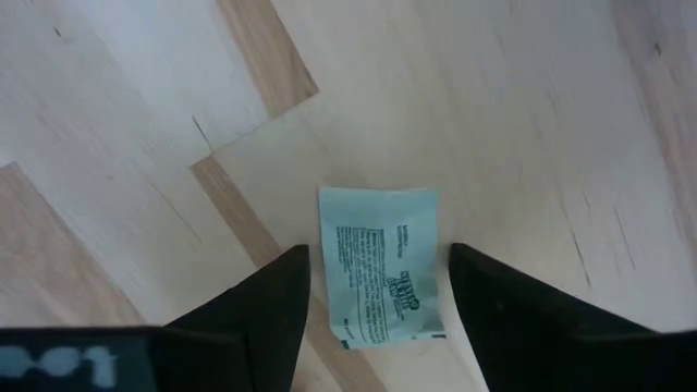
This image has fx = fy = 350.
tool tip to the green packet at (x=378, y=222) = 2.1 cm
